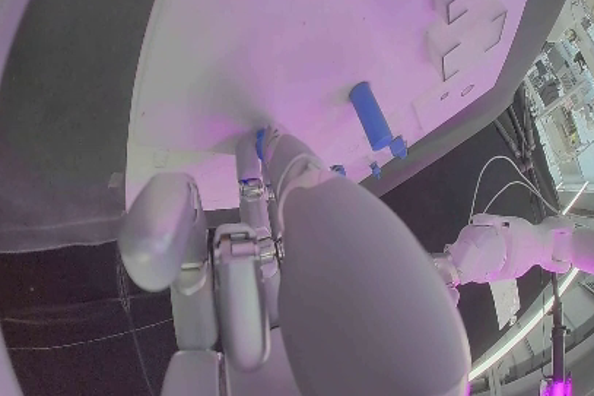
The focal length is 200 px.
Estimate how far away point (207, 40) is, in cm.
6.9
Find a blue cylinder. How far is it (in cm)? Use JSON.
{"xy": [375, 126], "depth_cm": 12.5}
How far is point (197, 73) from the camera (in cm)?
8.0
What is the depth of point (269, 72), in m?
0.102
